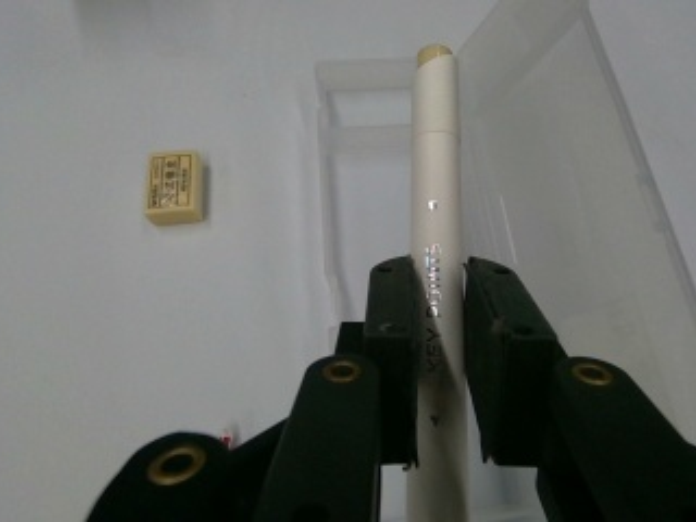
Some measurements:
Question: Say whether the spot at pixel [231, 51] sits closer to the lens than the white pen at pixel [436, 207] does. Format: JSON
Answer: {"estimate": false}

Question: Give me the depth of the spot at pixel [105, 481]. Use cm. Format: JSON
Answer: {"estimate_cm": 18.6}

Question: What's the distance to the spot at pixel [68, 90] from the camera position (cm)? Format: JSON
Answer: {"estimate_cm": 26.1}

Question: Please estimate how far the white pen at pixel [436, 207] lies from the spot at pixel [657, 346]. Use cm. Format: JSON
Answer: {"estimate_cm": 8.9}

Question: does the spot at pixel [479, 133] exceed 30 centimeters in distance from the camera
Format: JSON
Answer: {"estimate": false}

